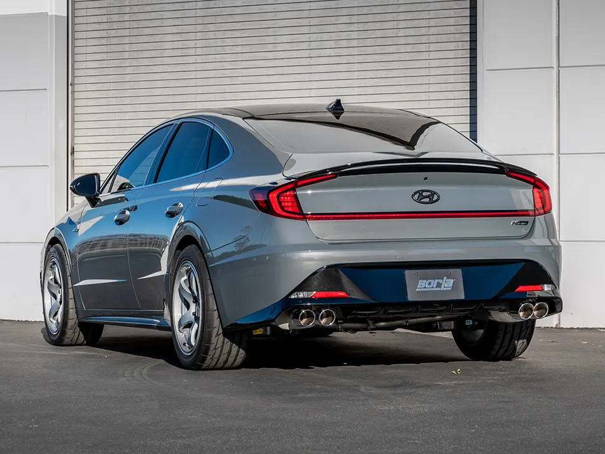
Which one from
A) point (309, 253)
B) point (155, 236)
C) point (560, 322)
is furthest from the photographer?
point (560, 322)

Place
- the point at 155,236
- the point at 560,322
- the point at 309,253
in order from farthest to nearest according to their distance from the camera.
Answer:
the point at 560,322 → the point at 155,236 → the point at 309,253

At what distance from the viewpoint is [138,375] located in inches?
266

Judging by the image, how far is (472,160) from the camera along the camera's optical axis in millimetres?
6419

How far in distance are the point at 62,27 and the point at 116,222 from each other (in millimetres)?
5679

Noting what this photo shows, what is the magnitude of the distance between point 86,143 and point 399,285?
762 cm

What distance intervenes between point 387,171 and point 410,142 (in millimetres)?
618

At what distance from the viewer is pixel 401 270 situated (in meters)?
6.15

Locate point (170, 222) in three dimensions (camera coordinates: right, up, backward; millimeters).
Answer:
(-821, 28, -7108)

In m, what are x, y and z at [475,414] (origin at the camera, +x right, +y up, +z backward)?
(0.76, -0.83, -5.05)

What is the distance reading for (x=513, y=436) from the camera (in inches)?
178

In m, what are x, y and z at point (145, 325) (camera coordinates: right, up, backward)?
(-1.04, -0.65, -7.60)

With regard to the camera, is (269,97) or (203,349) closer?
(203,349)

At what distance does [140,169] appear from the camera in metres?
8.06

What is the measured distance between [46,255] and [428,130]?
11.9 ft

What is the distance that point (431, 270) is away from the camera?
6194 millimetres

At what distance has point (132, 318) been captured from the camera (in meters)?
7.80

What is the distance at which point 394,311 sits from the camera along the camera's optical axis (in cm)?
618

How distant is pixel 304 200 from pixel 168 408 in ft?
4.61

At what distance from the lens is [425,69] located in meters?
11.9

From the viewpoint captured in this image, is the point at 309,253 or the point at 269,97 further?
the point at 269,97

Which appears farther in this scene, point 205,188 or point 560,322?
point 560,322

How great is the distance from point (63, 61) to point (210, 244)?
7004mm
